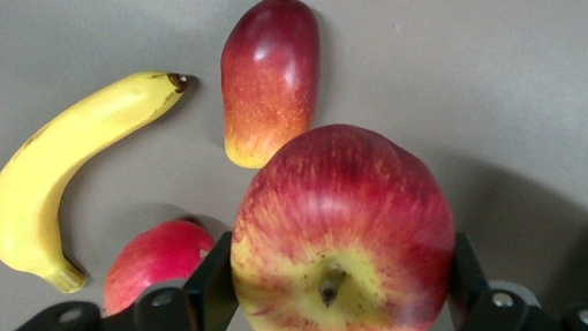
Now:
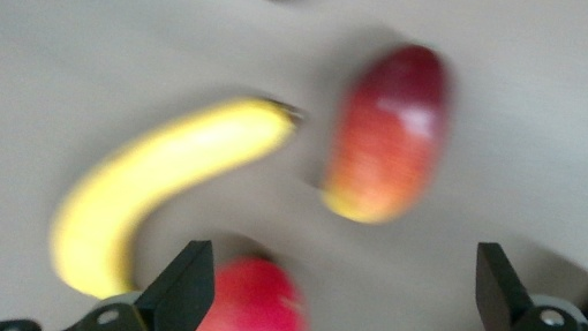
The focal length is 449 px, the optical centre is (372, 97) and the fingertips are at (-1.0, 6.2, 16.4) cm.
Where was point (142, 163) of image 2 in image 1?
[47, 140]
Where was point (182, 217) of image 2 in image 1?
[105, 192]
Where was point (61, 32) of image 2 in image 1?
out of view
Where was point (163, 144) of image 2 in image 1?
[64, 121]
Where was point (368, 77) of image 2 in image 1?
[235, 33]
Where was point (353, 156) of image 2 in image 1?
[233, 106]
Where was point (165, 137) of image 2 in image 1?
[67, 114]
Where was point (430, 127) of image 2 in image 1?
[296, 66]
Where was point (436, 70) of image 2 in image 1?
[298, 16]
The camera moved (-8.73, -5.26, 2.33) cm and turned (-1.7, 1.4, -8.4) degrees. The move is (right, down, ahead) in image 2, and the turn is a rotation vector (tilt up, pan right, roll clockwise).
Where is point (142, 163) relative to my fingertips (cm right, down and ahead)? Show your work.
Match in image 1: (47, 140)
Lens distortion: small
Without the rotation = (47, 140) rotated by (1.7, -1.4, 8.4) degrees = (28, 78)
Parallax in x = 28 - 142 = -114 px
Pixels from centre = 28 - 372 = -344 px
Depth = (focal length × move right - pixels from centre × move ahead) / parallax = (449 × (-8.73) - (-344) × 2.33) / (-114) = (-3919.77 - (-801.52)) / (-114) = -3118.25 / (-114) = 27.4 cm
Right of the camera ≈ -14.2 cm
Down from the camera ≈ 4.1 cm
Offset = (right, down, depth) - fingertips = (-14.2, 4.1, 27.4) - (-1.0, 6.2, 16.4) = (-13.2, -2.1, 11.0) cm
Would the fingertips close on that exact spot? no
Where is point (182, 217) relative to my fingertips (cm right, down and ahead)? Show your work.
Match in image 1: (105, 192)
Lens distortion: small
Without the rotation = (105, 192) rotated by (1.7, -1.4, 8.4) degrees = (81, 138)
Parallax in x = 81 - 182 = -101 px
Pixels from centre = 81 - 372 = -291 px
Depth = (focal length × move right - pixels from centre × move ahead) / parallax = (449 × (-8.73) - (-291) × 2.33) / (-101) = (-3919.77 - (-678.03)) / (-101) = -3241.74 / (-101) = 32.1 cm
Right of the camera ≈ -13.7 cm
Down from the camera ≈ 8.7 cm
Offset = (right, down, depth) - fingertips = (-13.7, 8.7, 32.1) - (-1.0, 6.2, 16.4) = (-12.7, 2.5, 15.7) cm
Would the fingertips close on that exact spot? no
